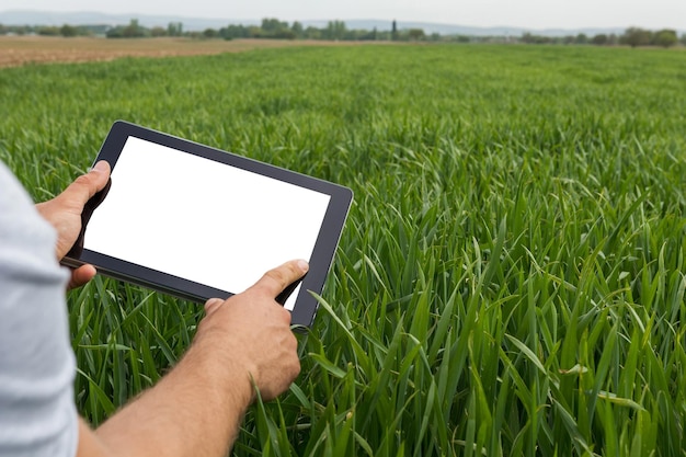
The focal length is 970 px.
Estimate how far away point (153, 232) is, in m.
0.906
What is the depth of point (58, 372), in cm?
56.1
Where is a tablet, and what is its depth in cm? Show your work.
Location: (206, 219)
Edge pixels: (90, 202), (338, 241)
Apparent size = √((338 - 90)² + (241 - 202)²) = 251 px
Real size ≈ 23.5 cm
Distance from the camera = focal length · real size / apparent size = 970 · 23.5 / 251 = 90.8 cm
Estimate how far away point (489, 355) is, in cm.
85.2
